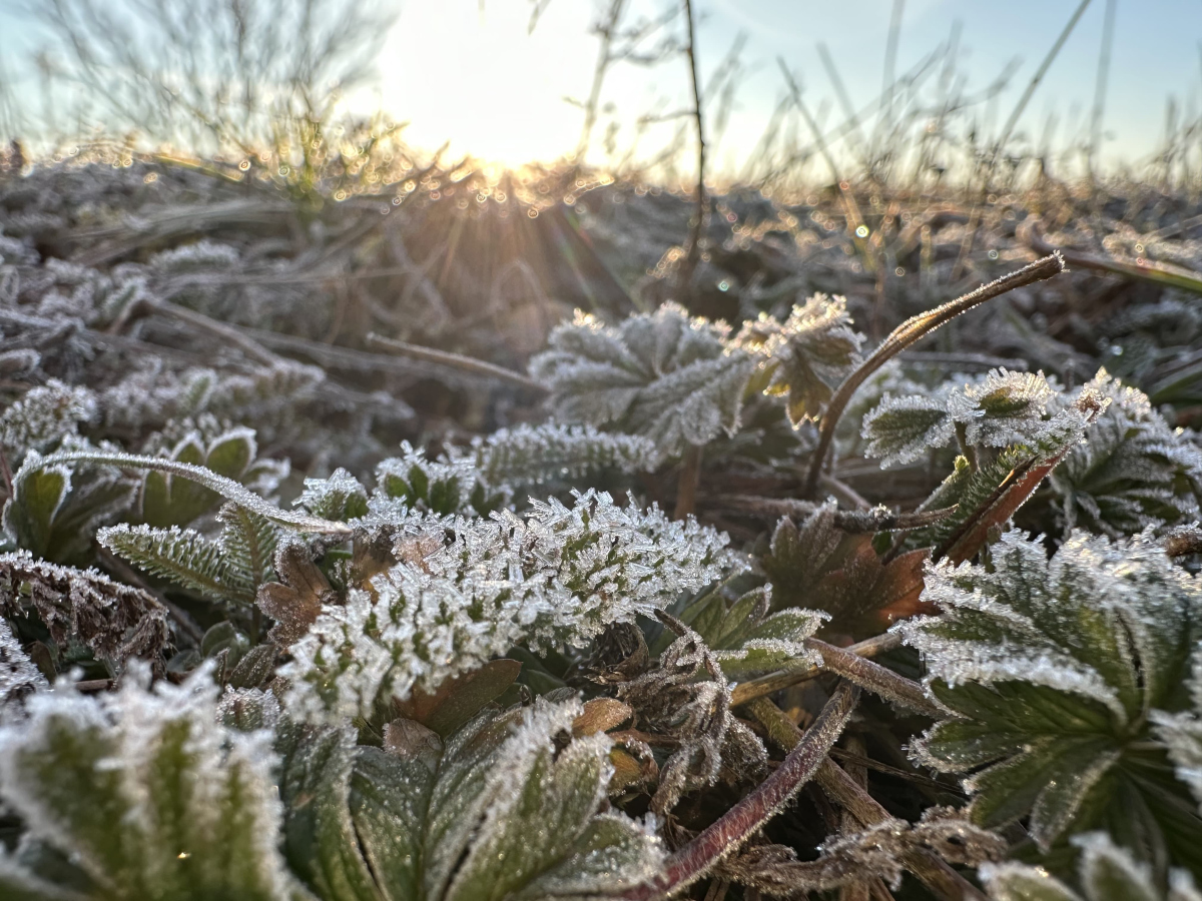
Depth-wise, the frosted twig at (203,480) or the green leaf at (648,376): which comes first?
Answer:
the frosted twig
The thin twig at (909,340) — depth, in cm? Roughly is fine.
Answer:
15 centimetres
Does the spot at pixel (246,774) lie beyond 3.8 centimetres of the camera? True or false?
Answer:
true
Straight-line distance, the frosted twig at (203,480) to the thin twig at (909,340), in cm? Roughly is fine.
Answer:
11 centimetres
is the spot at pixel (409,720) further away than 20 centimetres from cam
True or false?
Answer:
false
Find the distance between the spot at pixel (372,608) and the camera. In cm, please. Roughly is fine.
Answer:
11 centimetres
